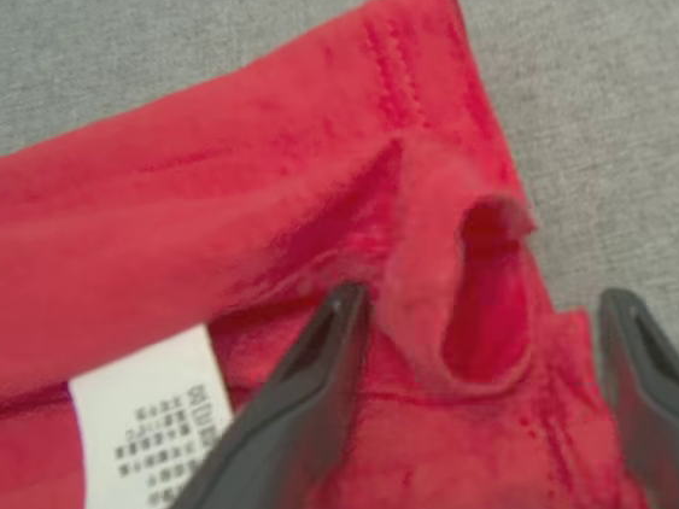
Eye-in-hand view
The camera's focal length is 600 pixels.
Query: I want to know how far point (526,59) is from the camera.
Result: around 11.9 centimeters
Query: what is distance between point (22,124) and point (543,262)
Result: around 12.4 centimeters
Query: Point (464,399) and point (206,1): which of them is farther from the lens?
Result: point (206,1)
Query: Which sits in front relative to the camera, point (22,124) or point (543,262)?
Result: point (543,262)
Query: camera to point (601,331) distance pls
Result: around 9.1 centimeters
Query: How far off is point (549,165) from whoever took this picture?
Result: around 10.6 centimeters
Query: Measure how far point (206,1) and point (464,399) are from each other.
Result: around 11.8 centimeters
Query: In the actual world, point (549,165) is how far from point (601,331)?
Result: around 3.4 centimeters
